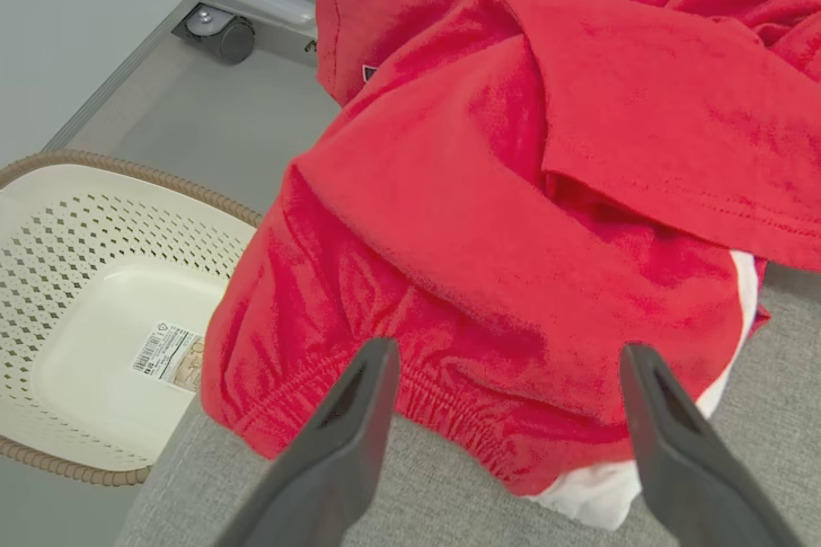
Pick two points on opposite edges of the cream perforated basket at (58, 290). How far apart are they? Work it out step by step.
Real span ≈ 24.8 cm
Edges: (0, 452), (107, 158)
Span in pixels = √((107 − 0)² + (452 − 158)²) = 313 px
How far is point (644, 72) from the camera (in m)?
0.181
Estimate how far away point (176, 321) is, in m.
0.569
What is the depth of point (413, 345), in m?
0.158
